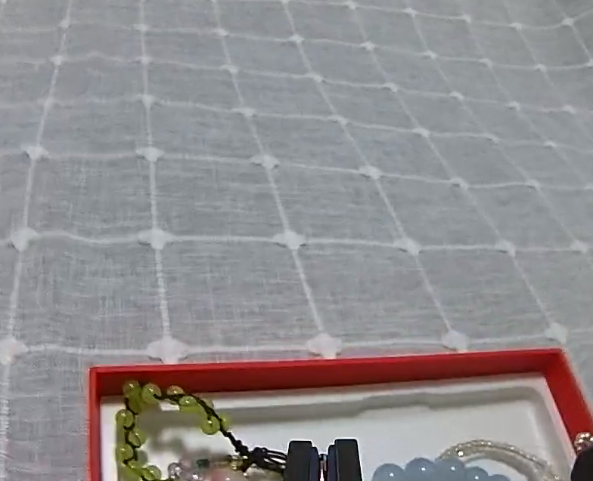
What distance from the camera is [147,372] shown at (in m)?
0.160

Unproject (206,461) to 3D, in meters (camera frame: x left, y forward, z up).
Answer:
(0.029, 0.162, -0.068)

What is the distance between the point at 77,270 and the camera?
25.5 cm

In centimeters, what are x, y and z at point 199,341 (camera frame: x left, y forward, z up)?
(4.4, 24.1, -4.4)

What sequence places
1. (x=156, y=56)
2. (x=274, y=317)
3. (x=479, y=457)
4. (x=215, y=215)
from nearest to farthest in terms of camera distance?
(x=479, y=457), (x=274, y=317), (x=215, y=215), (x=156, y=56)

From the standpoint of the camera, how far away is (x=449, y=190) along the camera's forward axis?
1.257 feet

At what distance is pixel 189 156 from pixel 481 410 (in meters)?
0.229

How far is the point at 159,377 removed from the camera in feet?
0.531

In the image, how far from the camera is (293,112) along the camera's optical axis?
16.36 inches

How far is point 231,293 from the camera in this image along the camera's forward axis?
0.266 m

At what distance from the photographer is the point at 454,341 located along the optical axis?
27.7 cm

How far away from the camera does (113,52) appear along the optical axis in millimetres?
427

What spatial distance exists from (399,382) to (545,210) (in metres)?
0.264

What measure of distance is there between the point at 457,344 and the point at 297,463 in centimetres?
19.0

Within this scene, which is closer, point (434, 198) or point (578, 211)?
point (434, 198)

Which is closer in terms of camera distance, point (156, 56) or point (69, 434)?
point (69, 434)

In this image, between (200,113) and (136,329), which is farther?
(200,113)

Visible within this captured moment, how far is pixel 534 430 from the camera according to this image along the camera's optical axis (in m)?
0.199

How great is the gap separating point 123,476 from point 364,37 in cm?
49.3

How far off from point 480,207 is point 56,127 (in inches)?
11.59

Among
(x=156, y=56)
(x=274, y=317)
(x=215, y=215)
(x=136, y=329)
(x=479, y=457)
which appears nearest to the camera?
(x=479, y=457)

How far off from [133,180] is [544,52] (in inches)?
20.23

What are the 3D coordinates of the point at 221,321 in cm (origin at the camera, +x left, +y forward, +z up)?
(3.5, 25.2, -3.7)
